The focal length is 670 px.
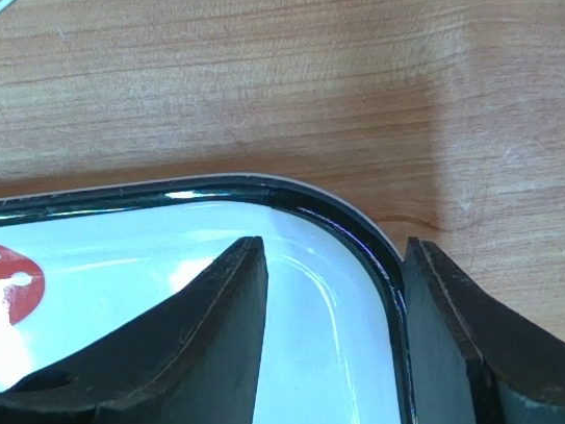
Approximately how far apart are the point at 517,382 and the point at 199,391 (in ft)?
0.12

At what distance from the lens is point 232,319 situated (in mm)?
102

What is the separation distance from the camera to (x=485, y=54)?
0.16 metres

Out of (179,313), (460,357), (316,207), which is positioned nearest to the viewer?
(460,357)

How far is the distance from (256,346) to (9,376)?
102 millimetres

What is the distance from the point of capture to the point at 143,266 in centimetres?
18.2

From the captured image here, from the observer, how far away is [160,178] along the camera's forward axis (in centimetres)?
17.8

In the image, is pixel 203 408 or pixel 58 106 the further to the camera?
pixel 58 106

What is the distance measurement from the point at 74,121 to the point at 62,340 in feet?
0.20

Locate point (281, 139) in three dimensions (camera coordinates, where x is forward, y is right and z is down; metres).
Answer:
(0.171, 0.000, -0.019)

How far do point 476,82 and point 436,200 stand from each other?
31 millimetres

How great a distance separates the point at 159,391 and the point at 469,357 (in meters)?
0.04

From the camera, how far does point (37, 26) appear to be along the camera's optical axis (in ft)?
0.56

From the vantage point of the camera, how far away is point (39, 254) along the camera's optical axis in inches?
7.16

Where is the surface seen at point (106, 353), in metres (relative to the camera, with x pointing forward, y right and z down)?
(0.085, -0.021, 0.017)

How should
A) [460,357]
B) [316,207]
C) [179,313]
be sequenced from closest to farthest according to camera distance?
1. [460,357]
2. [179,313]
3. [316,207]

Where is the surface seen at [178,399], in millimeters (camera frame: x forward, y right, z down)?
(71, -11, 19)

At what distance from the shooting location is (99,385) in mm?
71

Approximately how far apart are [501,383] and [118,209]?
0.12 meters

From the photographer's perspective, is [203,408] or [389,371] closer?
[203,408]

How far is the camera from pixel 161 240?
0.17 meters

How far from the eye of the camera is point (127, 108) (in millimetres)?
174
